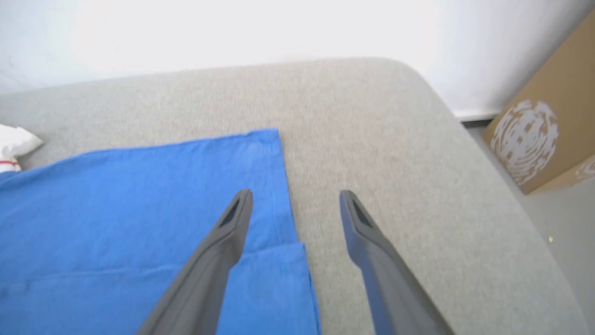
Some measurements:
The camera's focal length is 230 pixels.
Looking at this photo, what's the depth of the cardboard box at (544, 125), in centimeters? The cardboard box at (544, 125) is at a depth of 55.1 cm.
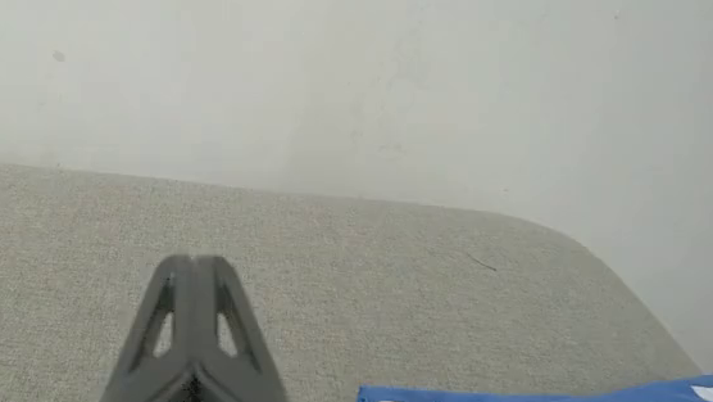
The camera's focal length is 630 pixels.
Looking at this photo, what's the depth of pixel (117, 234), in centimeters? Pixel (117, 234) is at a depth of 36.8 cm.
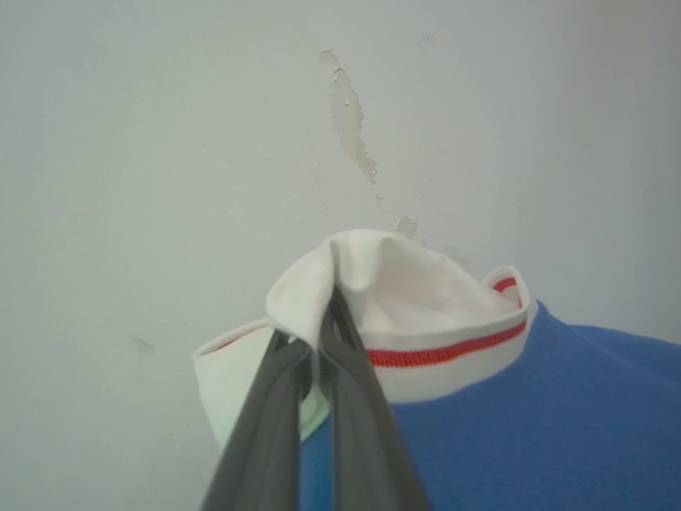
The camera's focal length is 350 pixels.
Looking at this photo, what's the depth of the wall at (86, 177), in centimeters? The wall at (86, 177) is at a depth of 24.1 cm.
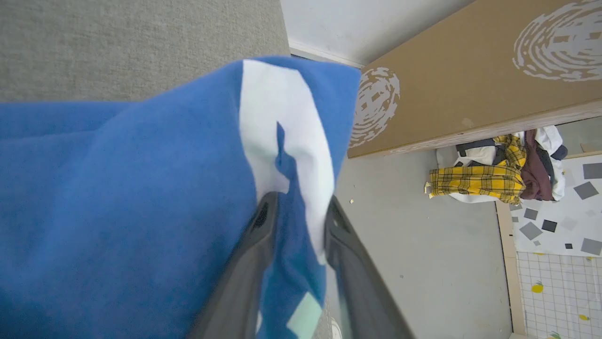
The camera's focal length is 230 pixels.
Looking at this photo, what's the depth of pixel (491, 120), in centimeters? Pixel (491, 120) is at a depth of 41.7 cm.
